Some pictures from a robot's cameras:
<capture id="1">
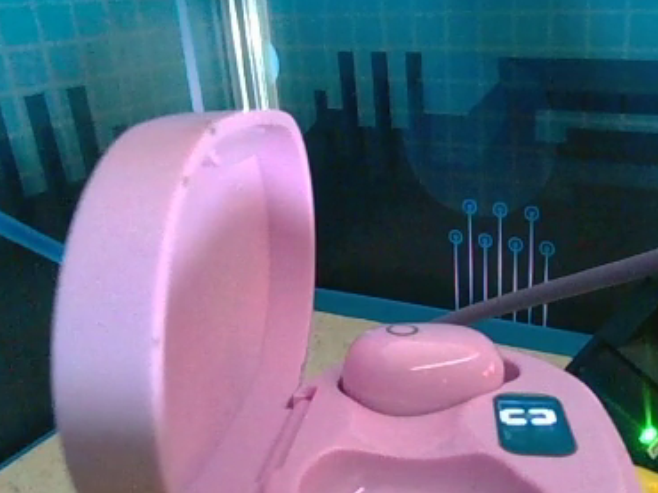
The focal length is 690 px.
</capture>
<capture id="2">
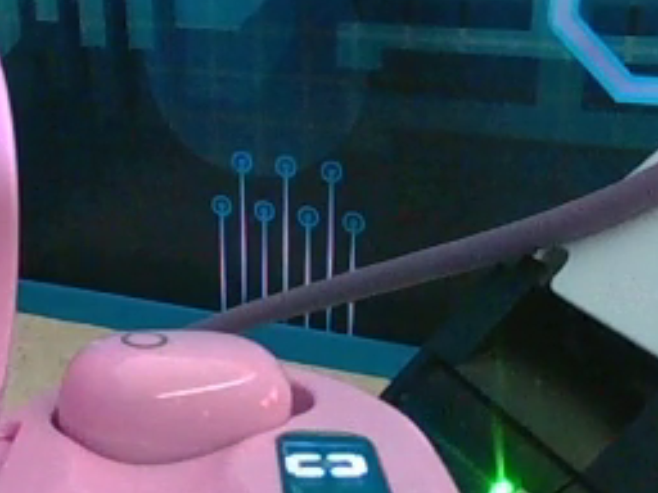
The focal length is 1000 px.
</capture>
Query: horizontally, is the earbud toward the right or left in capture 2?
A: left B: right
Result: A: left
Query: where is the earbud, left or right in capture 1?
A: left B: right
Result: B: right
